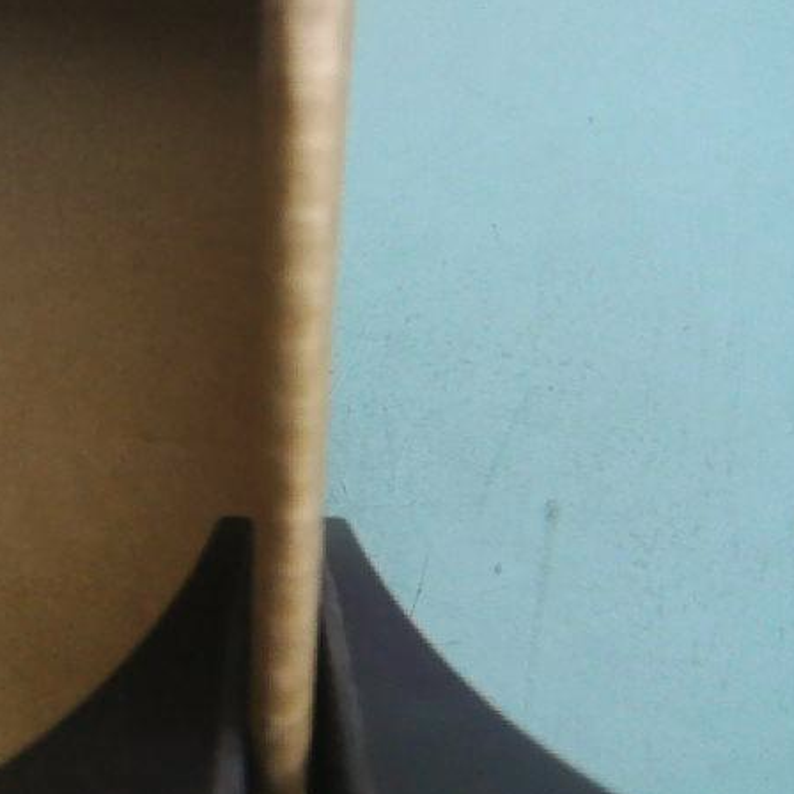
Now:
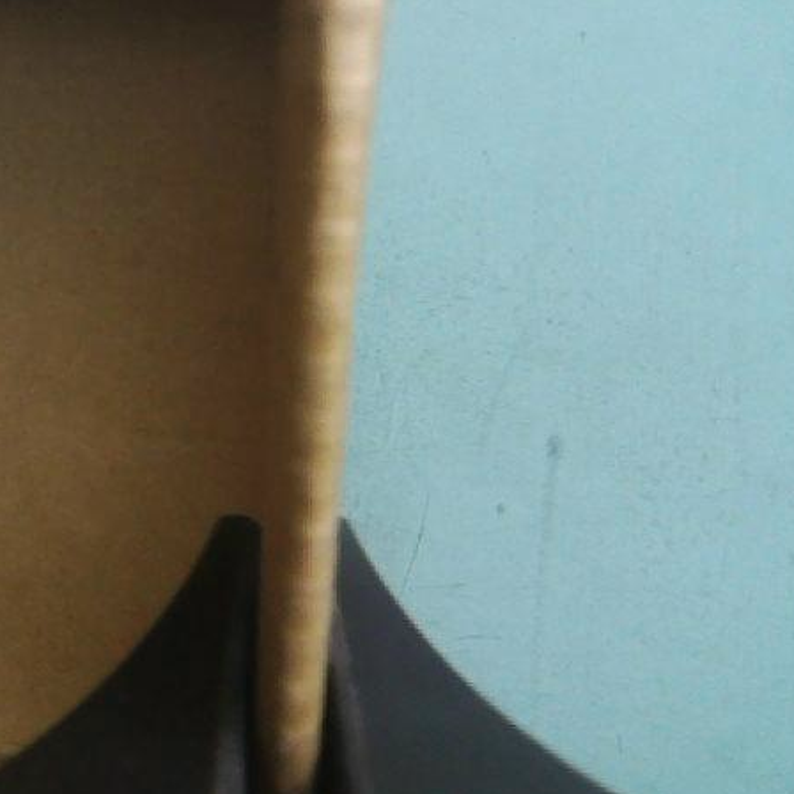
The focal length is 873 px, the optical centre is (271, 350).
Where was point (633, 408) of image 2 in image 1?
[629, 477]
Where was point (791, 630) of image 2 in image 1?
[778, 702]
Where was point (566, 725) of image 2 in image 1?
hidden
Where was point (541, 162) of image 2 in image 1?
[547, 236]
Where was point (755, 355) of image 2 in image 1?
[749, 431]
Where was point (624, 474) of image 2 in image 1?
[619, 540]
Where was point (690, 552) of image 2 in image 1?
[681, 620]
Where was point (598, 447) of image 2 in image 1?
[594, 513]
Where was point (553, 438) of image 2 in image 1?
[551, 502]
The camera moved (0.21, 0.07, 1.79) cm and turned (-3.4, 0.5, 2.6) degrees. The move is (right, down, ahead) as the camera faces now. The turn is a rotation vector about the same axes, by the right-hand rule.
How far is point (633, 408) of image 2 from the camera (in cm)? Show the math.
Same point in image 1: (629, 477)
Lens distortion: small
With the camera's turn undone = (629, 477) rotated by (3.4, -0.5, -2.6) degrees = (622, 408)
Disparity in x = 622 − 633 = -11 px
Pixels from centre = 622 − 271 = 351 px
Depth = (focal length × move right − pixels from centre × move ahead) / disparity = (873 × 0.21 − 351 × 1.79) / (-11) = (183.33 − 628.29) / (-11) = -444.96 / (-11) = 40.5 cm
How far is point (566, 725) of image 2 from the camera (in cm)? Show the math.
Same point in image 1: hidden, so can't triangulate
Depth ≈ 36.1 cm
